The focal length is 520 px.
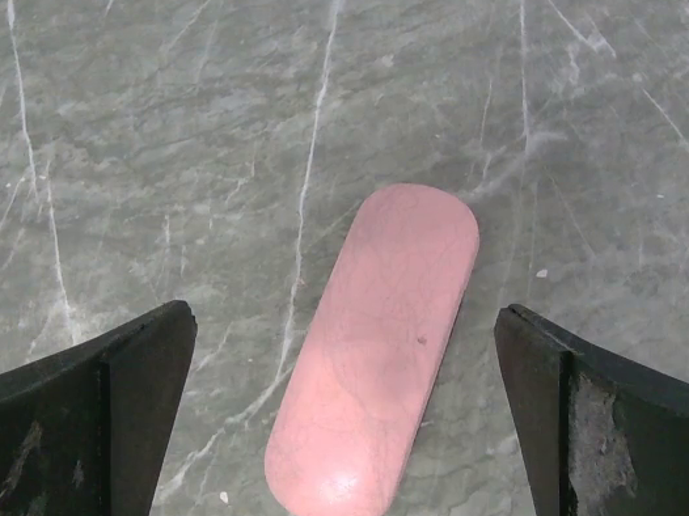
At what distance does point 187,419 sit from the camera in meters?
0.261

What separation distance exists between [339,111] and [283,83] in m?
0.040

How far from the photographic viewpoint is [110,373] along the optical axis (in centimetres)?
9.2

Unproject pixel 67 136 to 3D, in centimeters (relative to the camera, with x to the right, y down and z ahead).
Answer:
(-16.6, -7.3, 31.2)

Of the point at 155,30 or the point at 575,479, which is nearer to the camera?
the point at 575,479

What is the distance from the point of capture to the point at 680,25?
28.4 cm

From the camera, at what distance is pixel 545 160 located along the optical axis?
10.77 inches

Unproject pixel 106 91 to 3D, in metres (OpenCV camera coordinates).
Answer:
(-0.145, -0.102, 0.317)

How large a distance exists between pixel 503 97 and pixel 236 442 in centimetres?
23.3

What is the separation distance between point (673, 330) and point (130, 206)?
294 millimetres

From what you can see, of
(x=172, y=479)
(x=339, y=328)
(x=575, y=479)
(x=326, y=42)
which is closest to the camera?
(x=575, y=479)

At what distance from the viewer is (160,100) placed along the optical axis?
0.311 metres

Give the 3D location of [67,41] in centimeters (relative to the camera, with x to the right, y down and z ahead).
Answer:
(-17.6, -13.8, 33.0)

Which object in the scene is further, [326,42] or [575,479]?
[326,42]

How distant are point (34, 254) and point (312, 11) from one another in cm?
21.7

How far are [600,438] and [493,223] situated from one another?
192 mm

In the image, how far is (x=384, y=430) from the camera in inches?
8.40

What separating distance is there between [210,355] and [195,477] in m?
0.059

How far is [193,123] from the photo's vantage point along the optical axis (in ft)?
0.997

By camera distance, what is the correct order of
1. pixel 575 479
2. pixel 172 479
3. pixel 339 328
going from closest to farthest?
pixel 575 479 < pixel 339 328 < pixel 172 479

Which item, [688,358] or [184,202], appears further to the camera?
[184,202]

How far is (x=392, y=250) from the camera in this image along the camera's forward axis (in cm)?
23.5

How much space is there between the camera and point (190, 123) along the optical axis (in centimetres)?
30.4
